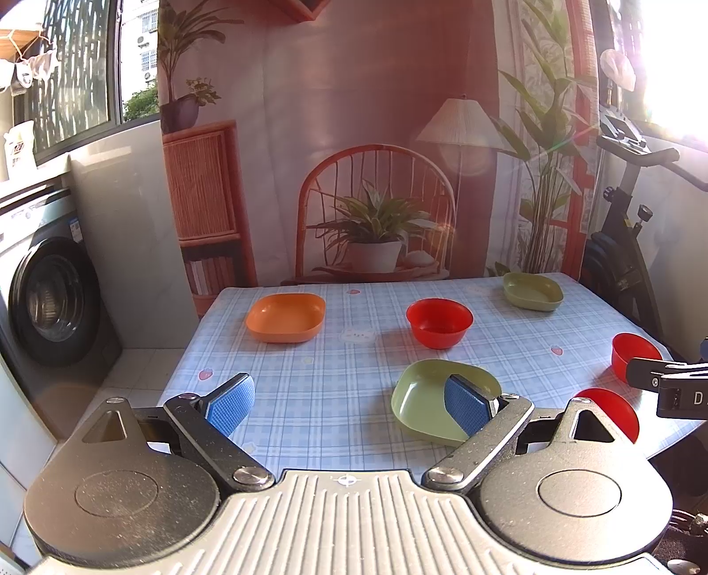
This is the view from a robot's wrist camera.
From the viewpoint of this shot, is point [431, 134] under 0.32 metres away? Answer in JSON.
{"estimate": false}
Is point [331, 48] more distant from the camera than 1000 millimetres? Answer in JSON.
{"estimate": false}
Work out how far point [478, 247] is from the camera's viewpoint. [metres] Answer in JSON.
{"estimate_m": 0.774}
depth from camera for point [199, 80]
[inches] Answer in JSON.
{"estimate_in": 20.0}
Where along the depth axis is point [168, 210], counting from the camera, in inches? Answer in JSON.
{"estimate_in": 37.4}
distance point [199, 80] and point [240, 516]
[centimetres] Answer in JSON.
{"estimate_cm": 71.8}
